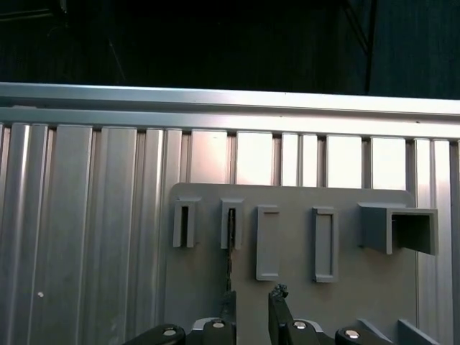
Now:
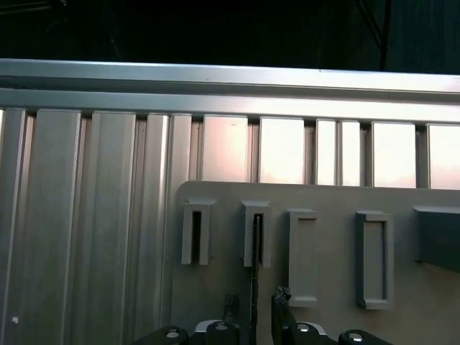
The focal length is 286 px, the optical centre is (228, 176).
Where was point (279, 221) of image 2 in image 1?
[249, 214]
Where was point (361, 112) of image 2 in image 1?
[318, 127]
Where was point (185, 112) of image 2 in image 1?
[177, 127]
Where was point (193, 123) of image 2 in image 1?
[183, 136]
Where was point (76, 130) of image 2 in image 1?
[89, 141]
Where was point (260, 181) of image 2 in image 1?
[237, 183]
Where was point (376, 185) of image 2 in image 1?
[329, 185]
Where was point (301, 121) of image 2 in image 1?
[270, 134]
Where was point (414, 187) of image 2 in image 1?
[359, 187]
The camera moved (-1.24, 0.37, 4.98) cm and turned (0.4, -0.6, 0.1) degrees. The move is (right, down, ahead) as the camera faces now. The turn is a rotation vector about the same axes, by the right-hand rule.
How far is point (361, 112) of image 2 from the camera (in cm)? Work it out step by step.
In image 1: (318, 127)
Lens distortion: small
Corrected for the turn = (318, 127) rotated by (-0.4, 0.6, -0.1) degrees = (321, 129)
Disparity in x = 321 - 361 = -40 px
Pixels from centre = 321 - 228 = 93 px
Depth = (focal length * move right - pixels from centre * move ahead) / disparity = (286 * (-1.24) - 93 * 4.98) / (-40) = (-354.64 - 463.14) / (-40) = -817.78 / (-40) = 20.4 cm
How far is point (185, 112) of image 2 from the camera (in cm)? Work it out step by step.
In image 1: (177, 127)
Lens distortion: small
Corrected for the turn = (177, 127) rotated by (-0.4, 0.6, -0.1) degrees = (180, 129)
Disparity in y = 129 - 112 = 17 px
Pixels from centre = 129 - 176 = -47 px
Depth = (focal length * move down - pixels from centre * move ahead) / disparity = (286 * 0.37 - (-47) * 4.98) / 17 = (105.82 - (-234.06)) / 17 = 339.88 / 17 = 20.0 cm
